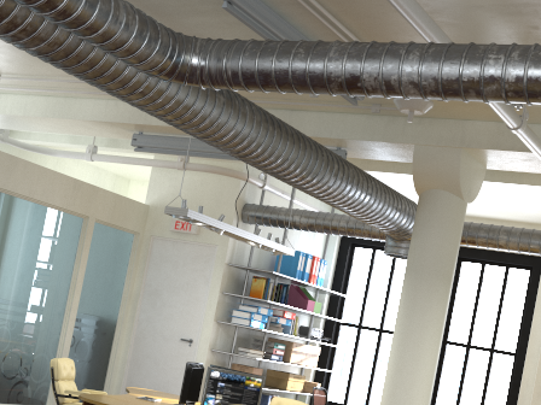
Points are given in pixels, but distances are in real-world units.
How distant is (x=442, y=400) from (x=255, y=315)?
9.63 meters

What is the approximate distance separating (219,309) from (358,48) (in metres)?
9.90

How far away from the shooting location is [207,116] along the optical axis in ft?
29.6

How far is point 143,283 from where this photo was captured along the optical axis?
56.0 ft

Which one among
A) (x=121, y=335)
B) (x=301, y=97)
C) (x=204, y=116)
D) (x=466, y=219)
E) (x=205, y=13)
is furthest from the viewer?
(x=466, y=219)

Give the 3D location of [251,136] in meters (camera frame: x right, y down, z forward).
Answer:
(-0.18, -0.59, 9.75)

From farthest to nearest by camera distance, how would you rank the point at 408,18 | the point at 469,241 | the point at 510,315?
1. the point at 510,315
2. the point at 469,241
3. the point at 408,18

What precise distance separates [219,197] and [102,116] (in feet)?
10.7

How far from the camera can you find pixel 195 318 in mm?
16596

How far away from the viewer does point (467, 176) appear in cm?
1235

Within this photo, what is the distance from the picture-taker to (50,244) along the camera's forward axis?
1513cm

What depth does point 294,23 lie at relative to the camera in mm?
9516

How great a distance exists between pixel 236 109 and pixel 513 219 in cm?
1007

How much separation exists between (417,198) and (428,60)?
11198mm

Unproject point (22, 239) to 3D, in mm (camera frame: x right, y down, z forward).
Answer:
(-3416, 497, 14541)

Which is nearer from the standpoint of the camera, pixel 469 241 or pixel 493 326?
pixel 469 241

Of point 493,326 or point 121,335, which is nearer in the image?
point 121,335

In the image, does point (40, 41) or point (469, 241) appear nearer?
point (40, 41)

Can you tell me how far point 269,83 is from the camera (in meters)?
7.36

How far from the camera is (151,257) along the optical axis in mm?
17139

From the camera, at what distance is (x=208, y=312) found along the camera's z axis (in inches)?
649

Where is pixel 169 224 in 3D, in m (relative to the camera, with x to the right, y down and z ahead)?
(-1.60, 0.35, 17.08)

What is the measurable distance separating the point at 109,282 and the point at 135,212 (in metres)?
1.20
